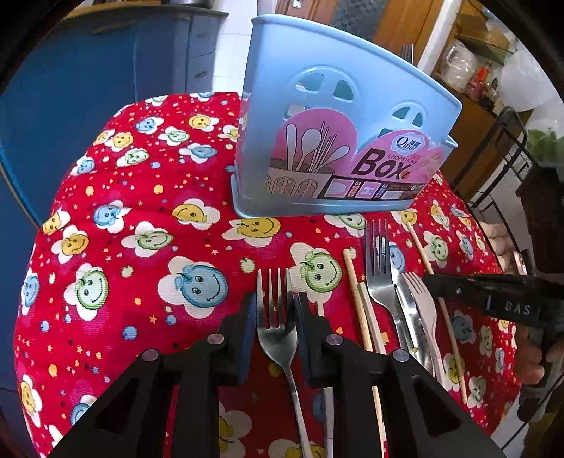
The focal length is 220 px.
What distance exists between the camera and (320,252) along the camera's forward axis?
142 mm

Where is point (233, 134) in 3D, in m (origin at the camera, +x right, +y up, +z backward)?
(-0.052, 0.127, -0.233)

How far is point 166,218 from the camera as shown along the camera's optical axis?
5.89 inches

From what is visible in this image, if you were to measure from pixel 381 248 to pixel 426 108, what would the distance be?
11.0cm

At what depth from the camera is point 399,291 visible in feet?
0.48

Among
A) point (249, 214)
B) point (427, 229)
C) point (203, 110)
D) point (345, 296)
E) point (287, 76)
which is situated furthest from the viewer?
point (203, 110)

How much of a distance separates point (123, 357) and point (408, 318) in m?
0.19

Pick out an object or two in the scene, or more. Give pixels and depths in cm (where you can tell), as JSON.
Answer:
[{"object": "black metal rack", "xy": [504, 140]}, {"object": "steel fork", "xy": [277, 324], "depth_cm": 11.6}, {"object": "light blue utensil box", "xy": [338, 133], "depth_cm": 11.0}, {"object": "blue cabinet", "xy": [88, 87]}, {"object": "red smiley cloth", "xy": [141, 246], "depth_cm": 12.5}]

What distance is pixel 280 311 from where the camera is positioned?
0.383 feet

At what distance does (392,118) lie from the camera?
0.337 feet

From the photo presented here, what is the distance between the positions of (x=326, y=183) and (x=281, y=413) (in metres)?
0.15

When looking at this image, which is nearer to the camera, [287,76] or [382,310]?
[287,76]

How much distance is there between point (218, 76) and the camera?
1.01 metres

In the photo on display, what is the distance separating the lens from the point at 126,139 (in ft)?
0.64

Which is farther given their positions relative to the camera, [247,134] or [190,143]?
[190,143]

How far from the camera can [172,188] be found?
16.9 centimetres

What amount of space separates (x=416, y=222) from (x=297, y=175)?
0.463 ft

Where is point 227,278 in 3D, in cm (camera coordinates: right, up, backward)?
(-2.8, -2.0, -11.8)
